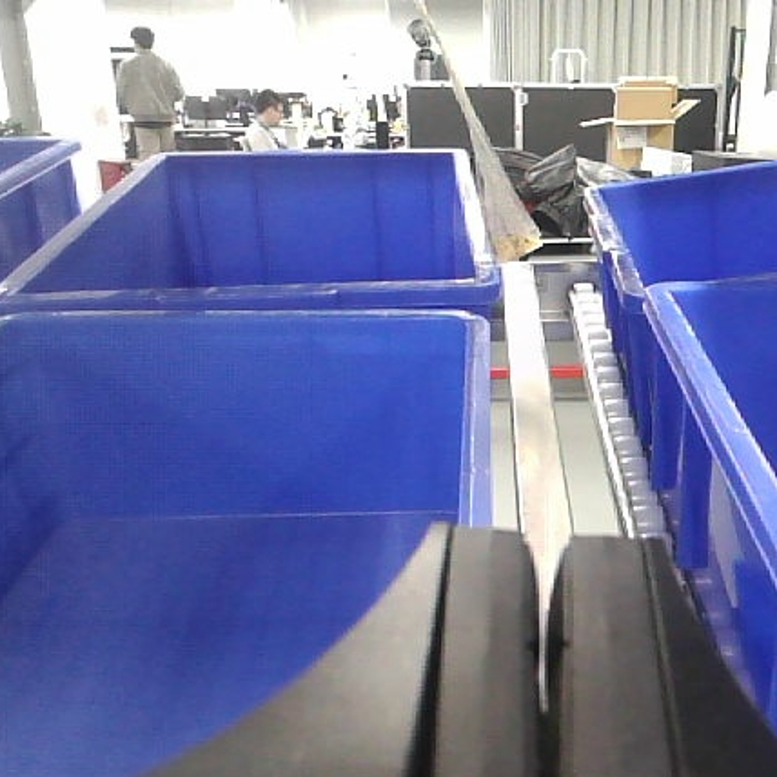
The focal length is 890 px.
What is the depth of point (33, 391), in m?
0.597
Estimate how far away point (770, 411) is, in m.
0.692
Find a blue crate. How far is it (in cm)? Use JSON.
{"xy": [276, 227], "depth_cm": 105.7}
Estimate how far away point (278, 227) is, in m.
1.057
